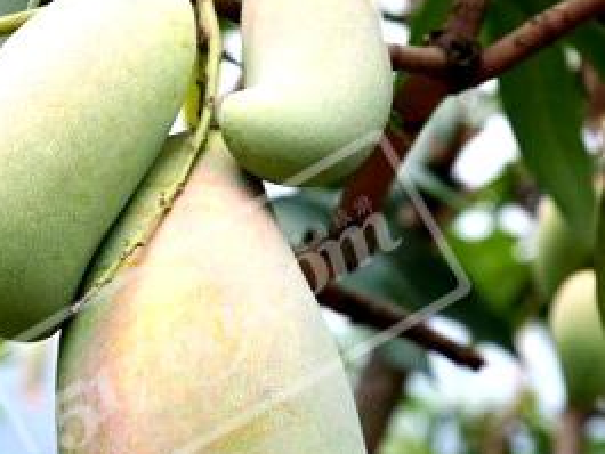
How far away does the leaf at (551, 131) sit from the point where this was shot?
roughly 1.221 m
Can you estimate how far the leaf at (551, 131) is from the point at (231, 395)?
roughly 0.394 m
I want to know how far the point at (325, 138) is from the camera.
roughly 0.890 m
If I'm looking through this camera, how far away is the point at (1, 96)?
roughly 0.880 m
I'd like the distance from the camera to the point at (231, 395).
roughly 0.861 m
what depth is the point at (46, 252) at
roughly 0.878 m
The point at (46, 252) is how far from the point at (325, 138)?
roughly 0.087 m
